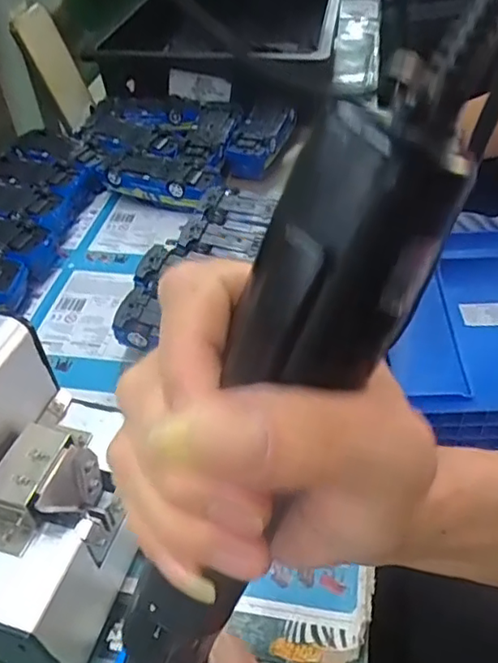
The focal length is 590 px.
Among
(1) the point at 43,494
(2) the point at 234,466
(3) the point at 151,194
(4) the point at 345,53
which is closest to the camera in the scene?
(2) the point at 234,466

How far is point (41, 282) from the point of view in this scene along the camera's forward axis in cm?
55.1

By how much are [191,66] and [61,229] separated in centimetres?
33.2

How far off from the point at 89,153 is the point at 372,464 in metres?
0.613

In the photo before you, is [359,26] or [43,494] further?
[359,26]

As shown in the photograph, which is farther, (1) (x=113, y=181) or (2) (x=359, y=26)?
(2) (x=359, y=26)

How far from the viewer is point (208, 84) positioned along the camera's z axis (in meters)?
0.791

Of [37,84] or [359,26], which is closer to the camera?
[37,84]

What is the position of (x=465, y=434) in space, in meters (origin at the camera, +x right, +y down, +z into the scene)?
(0.243, 0.115, 0.656)

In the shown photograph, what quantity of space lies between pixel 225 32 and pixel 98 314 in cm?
83.8

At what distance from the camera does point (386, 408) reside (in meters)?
0.143

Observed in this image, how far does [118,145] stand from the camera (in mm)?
685

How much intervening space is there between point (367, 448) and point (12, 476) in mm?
212

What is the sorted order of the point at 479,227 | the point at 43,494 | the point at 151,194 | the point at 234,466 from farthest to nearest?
the point at 479,227 → the point at 151,194 → the point at 43,494 → the point at 234,466

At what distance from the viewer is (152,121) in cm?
73.8

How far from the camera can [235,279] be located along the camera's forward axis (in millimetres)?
155

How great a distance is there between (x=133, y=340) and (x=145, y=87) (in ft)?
1.538

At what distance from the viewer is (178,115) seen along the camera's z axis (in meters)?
0.756

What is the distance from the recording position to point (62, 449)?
0.983ft

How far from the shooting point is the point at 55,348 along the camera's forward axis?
0.501 metres

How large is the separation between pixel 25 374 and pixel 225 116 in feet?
1.678

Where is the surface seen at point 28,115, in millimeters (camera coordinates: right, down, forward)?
(-272, -267, 725)

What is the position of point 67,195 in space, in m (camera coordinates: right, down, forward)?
(-0.191, -0.143, 0.618)
